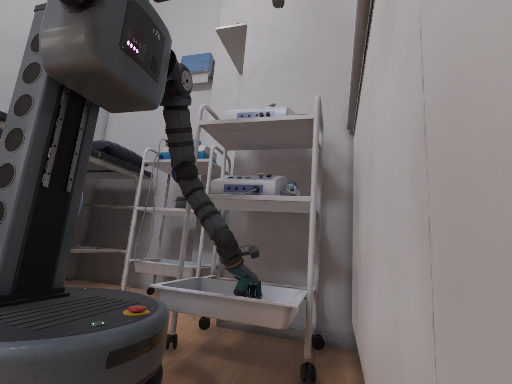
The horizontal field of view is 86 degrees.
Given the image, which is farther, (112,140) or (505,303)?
(112,140)

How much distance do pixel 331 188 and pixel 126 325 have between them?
0.951 m

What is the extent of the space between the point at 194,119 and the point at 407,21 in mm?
1970

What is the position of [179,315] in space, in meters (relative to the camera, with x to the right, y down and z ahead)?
(-0.372, 0.601, 1.332)

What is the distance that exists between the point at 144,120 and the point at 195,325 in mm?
1687

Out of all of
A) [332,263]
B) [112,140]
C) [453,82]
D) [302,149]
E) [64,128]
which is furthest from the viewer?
[112,140]

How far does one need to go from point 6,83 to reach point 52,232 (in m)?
1.653

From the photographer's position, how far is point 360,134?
829mm

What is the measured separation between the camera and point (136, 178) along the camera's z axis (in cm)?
182.3

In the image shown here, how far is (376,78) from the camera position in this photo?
48.7cm

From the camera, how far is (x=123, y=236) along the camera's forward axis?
2.058m

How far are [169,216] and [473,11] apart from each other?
2007mm

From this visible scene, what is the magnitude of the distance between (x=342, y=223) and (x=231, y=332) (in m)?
0.649

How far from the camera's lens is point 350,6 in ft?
4.423

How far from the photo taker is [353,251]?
105.7 cm

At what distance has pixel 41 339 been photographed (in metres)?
0.363

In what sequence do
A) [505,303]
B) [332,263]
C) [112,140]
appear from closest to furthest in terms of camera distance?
[505,303] < [332,263] < [112,140]

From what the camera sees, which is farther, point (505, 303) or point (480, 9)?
point (480, 9)

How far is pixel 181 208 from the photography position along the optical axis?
160.9 centimetres

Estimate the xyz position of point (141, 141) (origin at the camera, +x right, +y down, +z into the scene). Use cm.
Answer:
(-91.8, -40.5, 219.5)

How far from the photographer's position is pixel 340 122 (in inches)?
48.91

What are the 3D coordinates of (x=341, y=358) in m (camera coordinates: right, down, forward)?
(0.298, 0.581, 0.955)

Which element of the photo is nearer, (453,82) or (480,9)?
(480,9)
